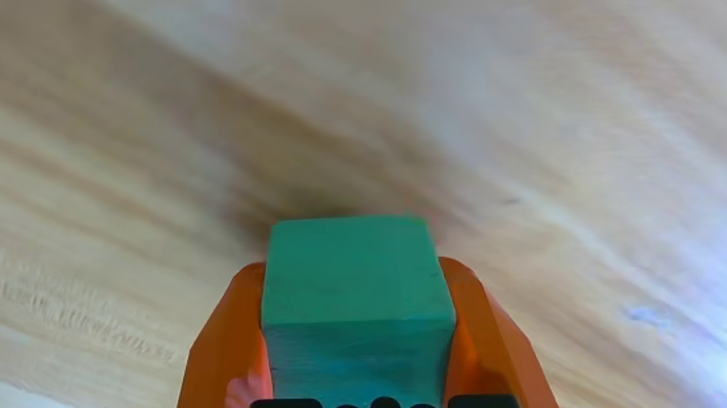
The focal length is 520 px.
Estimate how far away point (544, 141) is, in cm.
13.6
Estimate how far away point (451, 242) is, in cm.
15.4
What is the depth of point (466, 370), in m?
0.101
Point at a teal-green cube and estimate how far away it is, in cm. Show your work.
Position in the image: (356, 302)
Opposite edges: (262, 318), (454, 309)
Size in pixels = √((454 − 262)² + (318 − 309)²) = 192 px
Actual size ≈ 4.0 cm
Distance = focal length × actual size / size in pixels = 520 × 4.0 / 192 = 10.8 cm
